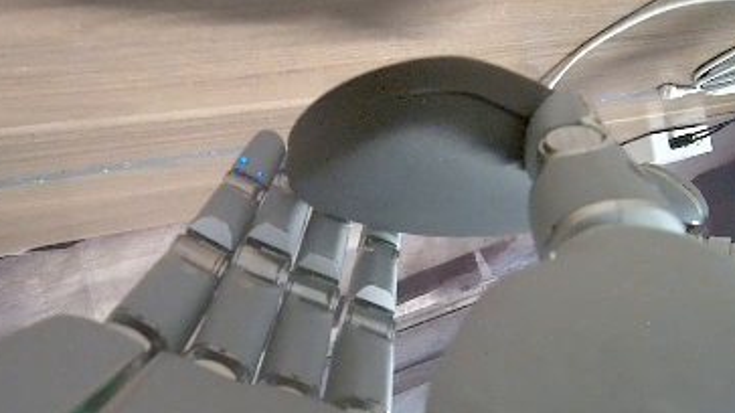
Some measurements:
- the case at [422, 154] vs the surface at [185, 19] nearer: The case at [422, 154]
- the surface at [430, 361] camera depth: 638 millimeters
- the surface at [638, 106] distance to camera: 609 millimeters
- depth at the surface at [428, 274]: 687 millimeters
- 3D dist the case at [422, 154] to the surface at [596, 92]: 430 millimeters
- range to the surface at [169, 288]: 97 millimeters
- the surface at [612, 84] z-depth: 474 millimeters
